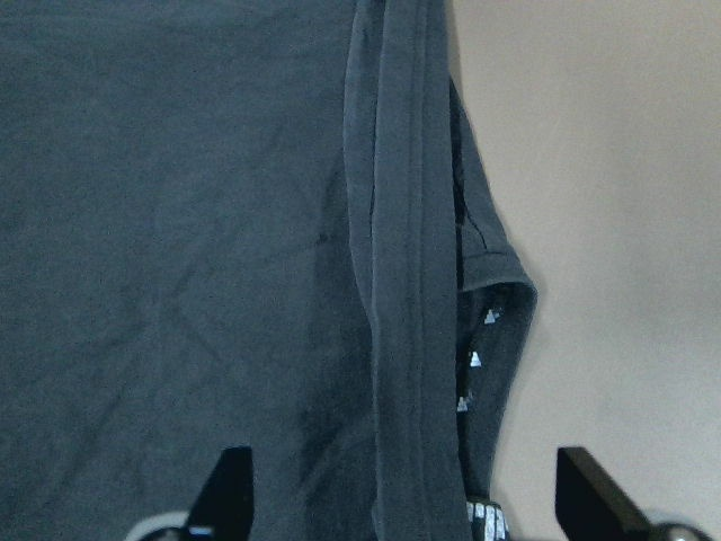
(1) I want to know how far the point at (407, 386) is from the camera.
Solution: Maybe 8 in.
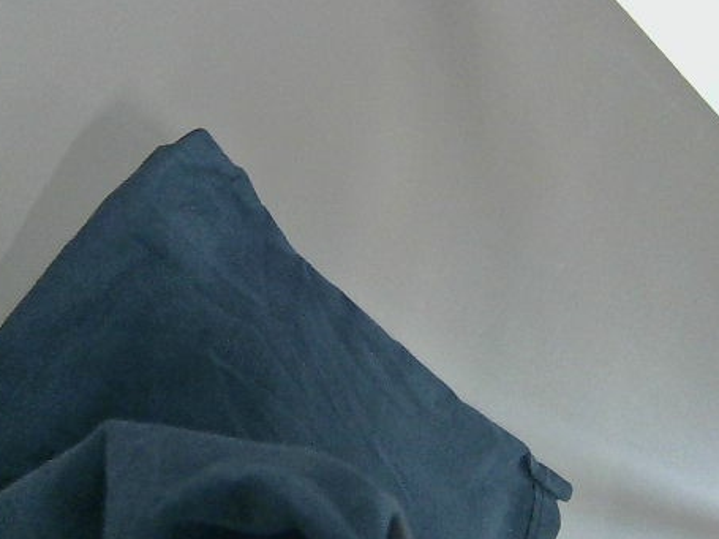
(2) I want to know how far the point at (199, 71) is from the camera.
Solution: Maybe 13 in.
